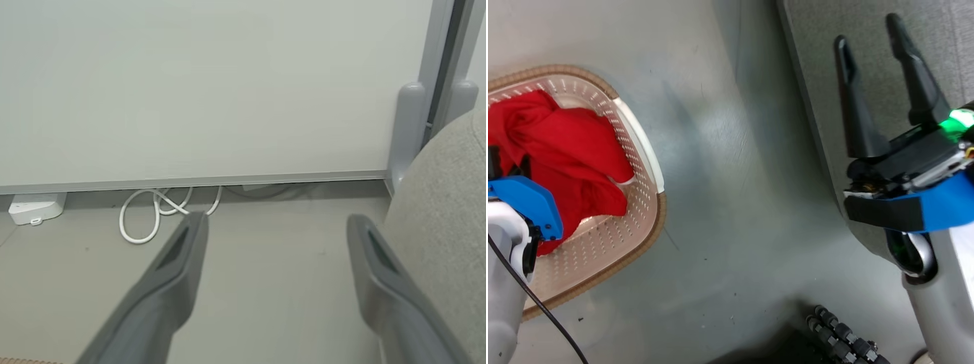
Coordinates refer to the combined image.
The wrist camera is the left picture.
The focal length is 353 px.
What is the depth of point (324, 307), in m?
0.517
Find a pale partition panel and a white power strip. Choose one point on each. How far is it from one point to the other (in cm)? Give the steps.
Pale partition panel: pixel (146, 57), depth ≈ 50.2 cm
White power strip: pixel (34, 210), depth ≈ 68.0 cm
Difference in the image plane ≈ 36.4 cm
Depth difference = 68.0 - 50.2 = 17.8 cm
Straight-line distance = sqrt(difference in the image plane^2 + depth difference^2) = sqrt(36.4^2 + 17.8^2) = 40.5 cm
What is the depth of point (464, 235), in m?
0.201
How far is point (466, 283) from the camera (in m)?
0.188
